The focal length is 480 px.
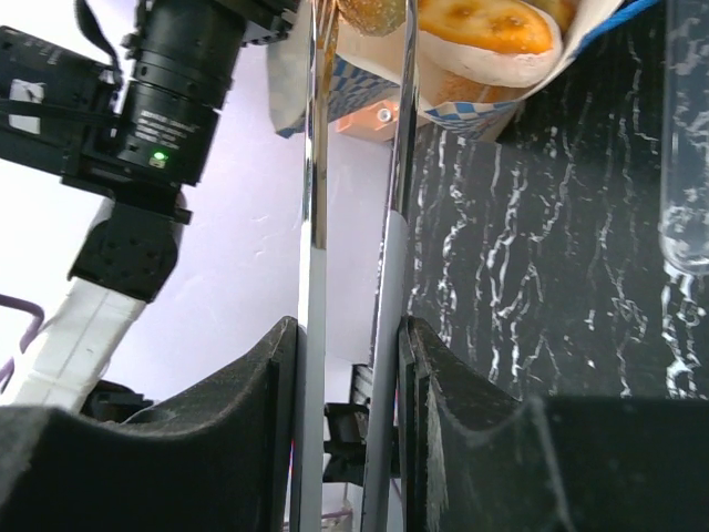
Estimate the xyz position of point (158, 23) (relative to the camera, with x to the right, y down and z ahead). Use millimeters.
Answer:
(-114, -142, 287)

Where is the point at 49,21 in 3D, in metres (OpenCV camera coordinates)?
(-0.447, -0.358, 0.725)

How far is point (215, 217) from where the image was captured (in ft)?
2.681

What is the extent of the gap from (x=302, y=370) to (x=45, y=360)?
33.3cm

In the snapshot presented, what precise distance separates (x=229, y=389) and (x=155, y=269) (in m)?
0.274

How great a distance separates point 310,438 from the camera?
12.6 cm

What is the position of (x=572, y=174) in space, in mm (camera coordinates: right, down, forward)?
(192, -80, 414)

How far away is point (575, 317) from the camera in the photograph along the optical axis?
0.391m

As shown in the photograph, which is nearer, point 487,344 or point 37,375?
point 37,375

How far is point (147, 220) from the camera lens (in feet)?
1.041

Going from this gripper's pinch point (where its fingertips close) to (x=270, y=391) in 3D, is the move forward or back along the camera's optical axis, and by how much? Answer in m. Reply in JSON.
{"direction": "back", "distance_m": 0.050}

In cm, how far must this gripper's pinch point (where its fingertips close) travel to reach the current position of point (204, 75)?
22.0

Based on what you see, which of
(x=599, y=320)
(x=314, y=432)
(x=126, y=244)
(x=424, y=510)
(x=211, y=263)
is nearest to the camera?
(x=424, y=510)

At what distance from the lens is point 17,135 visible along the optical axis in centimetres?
28.2

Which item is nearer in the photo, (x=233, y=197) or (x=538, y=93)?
(x=538, y=93)

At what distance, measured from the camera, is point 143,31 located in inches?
11.44

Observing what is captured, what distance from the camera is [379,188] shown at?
0.890 m

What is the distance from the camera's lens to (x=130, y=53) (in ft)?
0.977

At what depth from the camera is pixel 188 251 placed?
2.644 feet

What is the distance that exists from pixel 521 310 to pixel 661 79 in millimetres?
226

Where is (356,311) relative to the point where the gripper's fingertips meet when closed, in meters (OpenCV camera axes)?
(0.005, 0.067, 0.742)

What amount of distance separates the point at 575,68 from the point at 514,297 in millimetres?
219

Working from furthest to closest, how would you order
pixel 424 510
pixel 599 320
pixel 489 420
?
pixel 599 320 → pixel 424 510 → pixel 489 420

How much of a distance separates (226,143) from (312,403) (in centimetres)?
76.0

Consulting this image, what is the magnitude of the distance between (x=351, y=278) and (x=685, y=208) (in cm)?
62.3

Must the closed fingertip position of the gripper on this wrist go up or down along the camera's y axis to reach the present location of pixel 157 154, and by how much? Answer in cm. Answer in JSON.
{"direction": "up", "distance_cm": 8.6}

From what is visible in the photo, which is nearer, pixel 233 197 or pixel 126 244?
pixel 126 244
